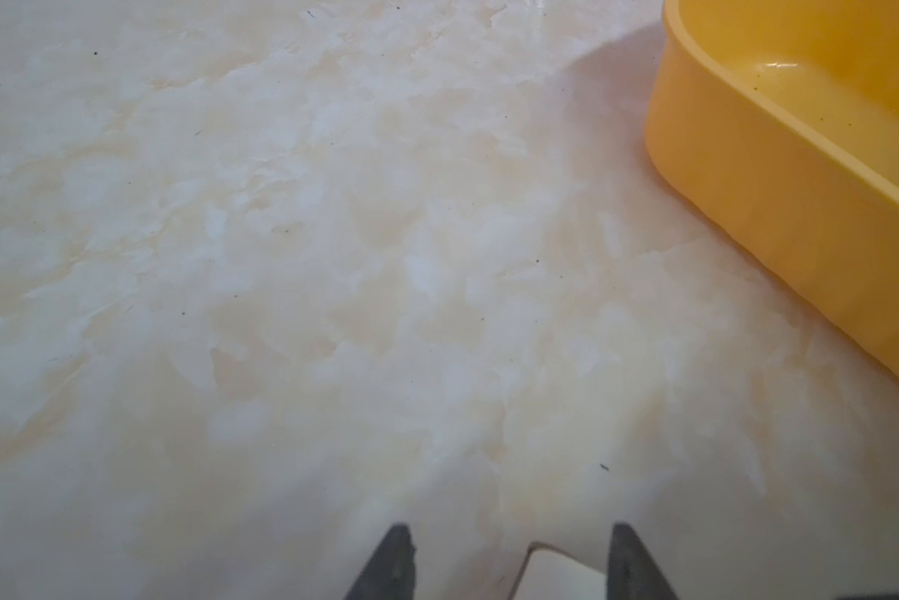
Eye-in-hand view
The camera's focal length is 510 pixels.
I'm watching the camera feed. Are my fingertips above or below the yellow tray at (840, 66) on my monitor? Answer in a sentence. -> The fingertips appear below the yellow tray at (840, 66) in the photo.
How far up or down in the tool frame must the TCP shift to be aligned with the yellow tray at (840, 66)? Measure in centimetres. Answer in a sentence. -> For the arm to point straight at the yellow tray at (840, 66), its up/down shift in the gripper frame is 5.3 centimeters up.
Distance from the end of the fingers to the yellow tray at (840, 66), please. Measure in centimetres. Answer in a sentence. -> The yellow tray lies roughly 30.8 centimeters from the fingertips.
